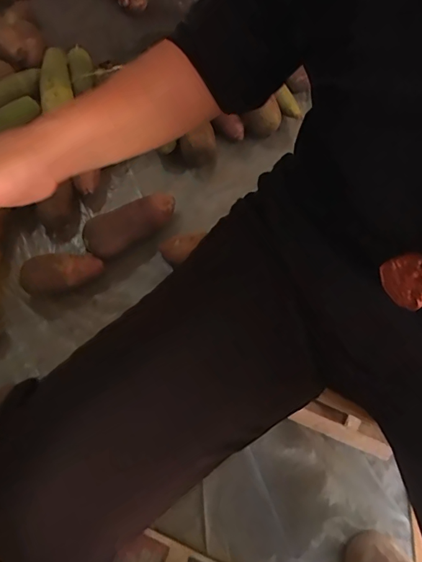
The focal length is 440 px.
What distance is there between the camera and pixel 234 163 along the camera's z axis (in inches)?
35.98

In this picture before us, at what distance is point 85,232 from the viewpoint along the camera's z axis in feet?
2.608

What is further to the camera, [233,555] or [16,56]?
[16,56]

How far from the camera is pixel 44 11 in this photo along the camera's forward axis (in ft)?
3.652

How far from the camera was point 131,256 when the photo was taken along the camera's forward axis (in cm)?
80.0

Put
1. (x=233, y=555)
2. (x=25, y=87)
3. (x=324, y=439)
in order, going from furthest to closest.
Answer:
(x=25, y=87) → (x=324, y=439) → (x=233, y=555)

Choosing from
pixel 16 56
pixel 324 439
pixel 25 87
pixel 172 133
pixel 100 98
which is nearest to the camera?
pixel 100 98

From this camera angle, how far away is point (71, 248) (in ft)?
2.772

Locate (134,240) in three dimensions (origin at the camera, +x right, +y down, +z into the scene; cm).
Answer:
(-14.0, -7.6, 80.5)

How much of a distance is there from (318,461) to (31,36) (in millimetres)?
1048

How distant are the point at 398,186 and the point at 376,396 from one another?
201mm

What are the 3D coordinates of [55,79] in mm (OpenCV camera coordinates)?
(-298, -386, 816)

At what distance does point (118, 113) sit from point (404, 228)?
9.08 inches

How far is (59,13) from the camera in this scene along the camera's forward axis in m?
1.173

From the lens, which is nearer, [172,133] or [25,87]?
[172,133]

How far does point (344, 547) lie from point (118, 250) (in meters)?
0.561

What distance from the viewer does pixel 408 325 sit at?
1.085ft

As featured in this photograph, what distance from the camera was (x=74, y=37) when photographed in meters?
1.213

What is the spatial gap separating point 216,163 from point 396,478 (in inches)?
25.31

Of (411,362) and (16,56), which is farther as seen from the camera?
(16,56)

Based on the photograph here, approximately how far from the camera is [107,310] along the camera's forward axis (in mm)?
762

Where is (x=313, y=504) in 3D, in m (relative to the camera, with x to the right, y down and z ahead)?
(0.145, 0.313, 0.660)

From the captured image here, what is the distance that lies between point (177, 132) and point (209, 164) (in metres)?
0.550
